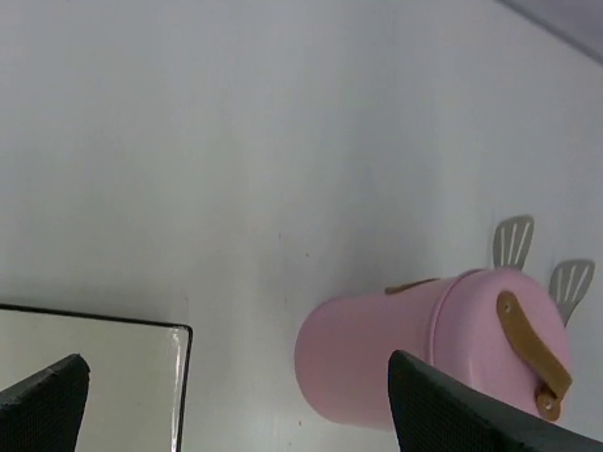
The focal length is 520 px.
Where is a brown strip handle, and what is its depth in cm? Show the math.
Pixel: (521, 333)
Edges: (510, 291), (560, 407)
Size in the image = √((560 - 510)² + (407 - 291)²) = 126 px
Real size ≈ 7.5 cm
Depth = focal length × real size / size in the image = 520 × 7.5 / 126 = 31.0 cm
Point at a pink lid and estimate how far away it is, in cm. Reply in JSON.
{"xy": [468, 342], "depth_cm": 27.7}
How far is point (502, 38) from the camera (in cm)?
59.6
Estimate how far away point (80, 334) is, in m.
0.328
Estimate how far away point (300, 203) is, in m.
0.433
